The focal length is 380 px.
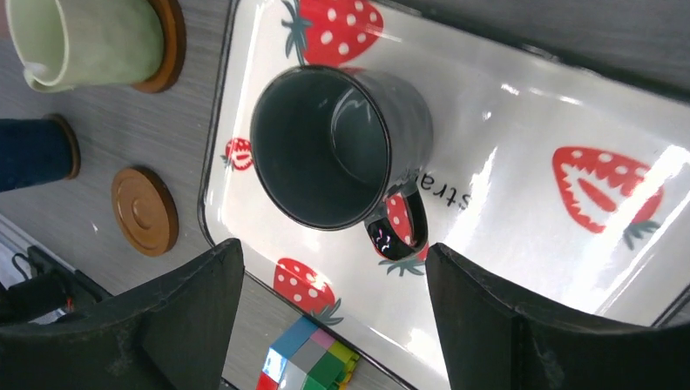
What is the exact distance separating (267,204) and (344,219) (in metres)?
0.146

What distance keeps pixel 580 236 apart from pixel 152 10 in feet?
1.279

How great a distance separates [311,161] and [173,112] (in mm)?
202

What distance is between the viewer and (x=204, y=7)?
13.03 inches

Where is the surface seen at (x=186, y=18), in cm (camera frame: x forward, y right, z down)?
(34.5, -14.6, -16.2)

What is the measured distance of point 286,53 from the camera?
0.298m

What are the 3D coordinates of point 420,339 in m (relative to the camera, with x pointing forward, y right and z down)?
(0.305, 0.062, 0.118)

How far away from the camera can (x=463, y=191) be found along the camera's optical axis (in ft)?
0.848

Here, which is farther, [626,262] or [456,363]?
[626,262]

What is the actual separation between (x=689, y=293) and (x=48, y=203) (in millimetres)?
749

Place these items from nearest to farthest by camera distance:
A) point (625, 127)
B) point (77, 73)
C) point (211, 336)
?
1. point (211, 336)
2. point (625, 127)
3. point (77, 73)

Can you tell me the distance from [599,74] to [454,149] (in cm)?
8.9

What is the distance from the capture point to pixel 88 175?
19.57 inches

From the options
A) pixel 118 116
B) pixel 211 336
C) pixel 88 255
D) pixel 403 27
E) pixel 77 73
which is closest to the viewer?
pixel 211 336

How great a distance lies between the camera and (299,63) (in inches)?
11.60

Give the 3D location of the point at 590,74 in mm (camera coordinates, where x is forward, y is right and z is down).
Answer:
(202, 131, -64)

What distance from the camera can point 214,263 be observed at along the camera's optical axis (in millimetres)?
115

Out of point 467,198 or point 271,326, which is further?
point 271,326

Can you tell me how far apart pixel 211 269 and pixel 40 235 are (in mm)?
696

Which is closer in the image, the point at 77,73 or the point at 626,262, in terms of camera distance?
the point at 626,262

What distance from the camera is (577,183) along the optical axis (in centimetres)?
22.4

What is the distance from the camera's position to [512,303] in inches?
3.33

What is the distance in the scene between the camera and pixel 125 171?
0.432 meters
